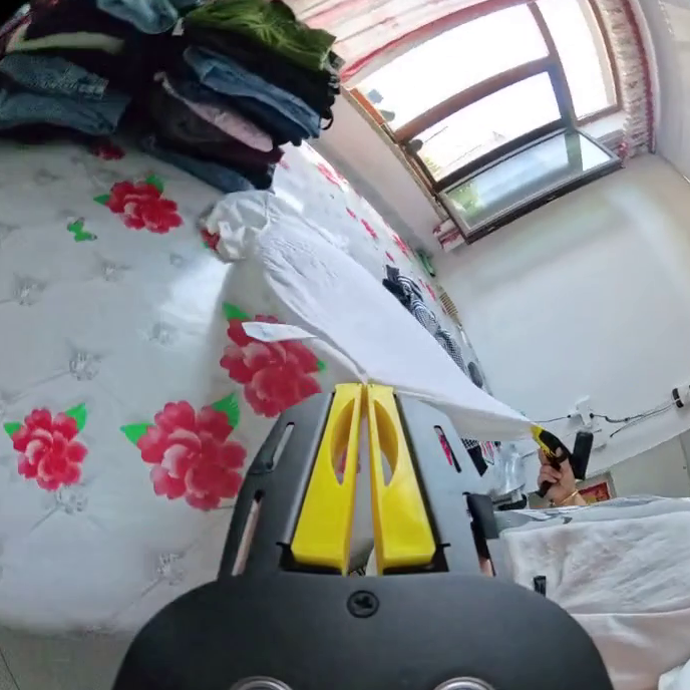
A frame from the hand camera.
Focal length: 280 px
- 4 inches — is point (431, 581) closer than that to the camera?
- yes
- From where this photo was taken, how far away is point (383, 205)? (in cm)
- Looks like 195.7 centimeters.
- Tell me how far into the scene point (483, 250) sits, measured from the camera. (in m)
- Its depth is about 2.112 meters.
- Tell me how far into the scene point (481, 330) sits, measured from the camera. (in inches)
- Its depth is about 78.1 inches.
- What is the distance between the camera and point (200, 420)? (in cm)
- Maybe 31.1 centimeters.
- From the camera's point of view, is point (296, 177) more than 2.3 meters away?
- no
